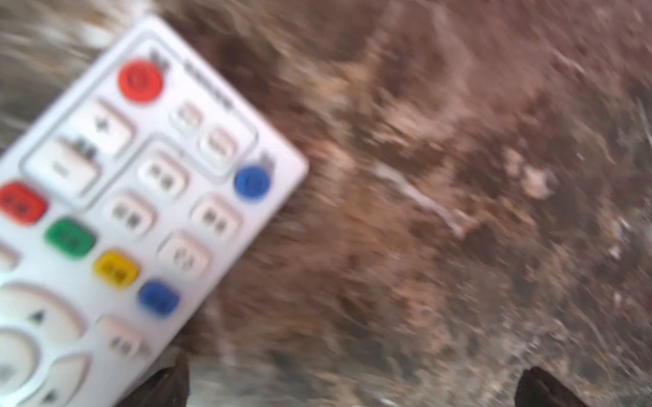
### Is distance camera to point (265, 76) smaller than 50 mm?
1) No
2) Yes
1

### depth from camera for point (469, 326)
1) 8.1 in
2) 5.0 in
2

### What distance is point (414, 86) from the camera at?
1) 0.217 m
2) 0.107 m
2

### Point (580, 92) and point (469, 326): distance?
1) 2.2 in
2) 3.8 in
2

